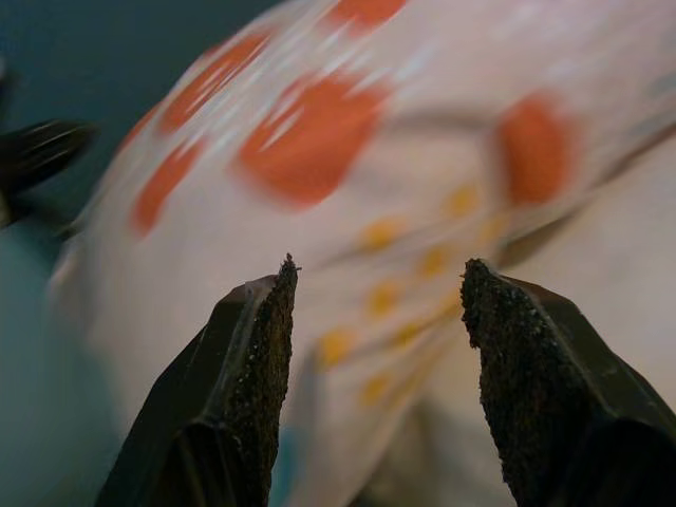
Input: What depth would a depth sensor at the camera report for the spot at pixel (182, 231)? Use a full sentence.
Output: The camera depth at the spot at pixel (182, 231) is 7.4 inches.
Input: Which is closer to where the photo was taken from, the spot at pixel (450, 79) or the spot at pixel (518, 209)? Use a full sentence.
Output: Of the spot at pixel (518, 209) and the spot at pixel (450, 79), the one nearer the lens is the spot at pixel (450, 79).
Input: Along the viewing direction, how far away is the spot at pixel (662, 218)? Use a full sentence.
Output: The spot at pixel (662, 218) is at a depth of 9.6 inches.
Input: Give me the depth of the spot at pixel (330, 49). Use a full sentence.
Output: The distance from the camera to the spot at pixel (330, 49) is 8.1 inches.
Input: How much distance separates the camera from the spot at pixel (604, 476)? Use a full sentence.
Output: The camera depth at the spot at pixel (604, 476) is 2.5 inches.
Input: I'm wondering how far the spot at pixel (518, 209) is from the spot at pixel (284, 161). Use a full sentence.
Output: From the spot at pixel (284, 161) to the spot at pixel (518, 209) it is 4.5 inches.
Input: Estimate depth: the spot at pixel (284, 161). Use a full sentence.
Output: The estimated depth of the spot at pixel (284, 161) from the camera is 6.8 inches.
